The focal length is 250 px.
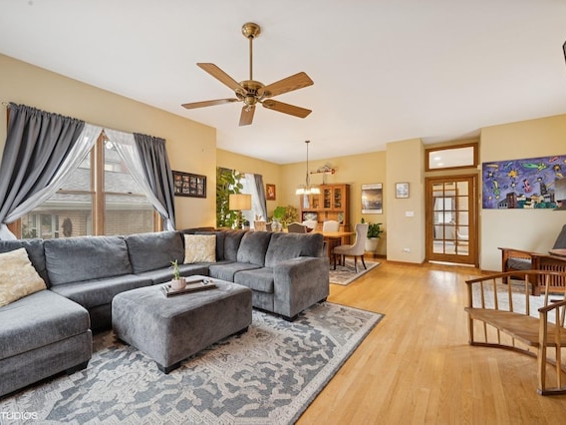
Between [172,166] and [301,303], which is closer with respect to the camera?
[301,303]

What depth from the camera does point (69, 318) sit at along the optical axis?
179 centimetres

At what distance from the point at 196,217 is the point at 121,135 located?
1.73 meters

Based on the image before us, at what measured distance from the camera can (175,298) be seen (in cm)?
216

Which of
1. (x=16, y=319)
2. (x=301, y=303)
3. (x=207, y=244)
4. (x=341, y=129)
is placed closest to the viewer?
(x=16, y=319)

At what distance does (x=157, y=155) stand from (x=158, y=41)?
1792mm

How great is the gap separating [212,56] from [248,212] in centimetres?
484

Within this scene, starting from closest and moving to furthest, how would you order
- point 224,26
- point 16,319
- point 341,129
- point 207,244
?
point 16,319
point 224,26
point 207,244
point 341,129

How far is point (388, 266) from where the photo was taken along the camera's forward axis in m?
5.55

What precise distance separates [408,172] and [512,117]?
180 cm

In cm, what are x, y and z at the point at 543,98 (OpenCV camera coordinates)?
(360, -158, 365)

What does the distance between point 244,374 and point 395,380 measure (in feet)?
3.57

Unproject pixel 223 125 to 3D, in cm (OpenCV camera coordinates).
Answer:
(-109, -159, 457)

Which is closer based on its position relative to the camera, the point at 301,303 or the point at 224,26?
the point at 224,26

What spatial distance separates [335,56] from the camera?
2.58 meters

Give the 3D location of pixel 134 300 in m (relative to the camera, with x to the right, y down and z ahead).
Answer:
(-1.29, 0.76, 2.14)

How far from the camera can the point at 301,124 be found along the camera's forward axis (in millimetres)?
4519

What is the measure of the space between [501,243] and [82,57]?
6788mm

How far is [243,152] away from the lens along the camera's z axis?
6504 mm

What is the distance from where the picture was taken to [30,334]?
5.28 ft

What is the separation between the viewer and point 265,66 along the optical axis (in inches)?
107

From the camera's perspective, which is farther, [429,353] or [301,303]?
[301,303]

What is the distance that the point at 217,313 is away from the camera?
2.18 metres
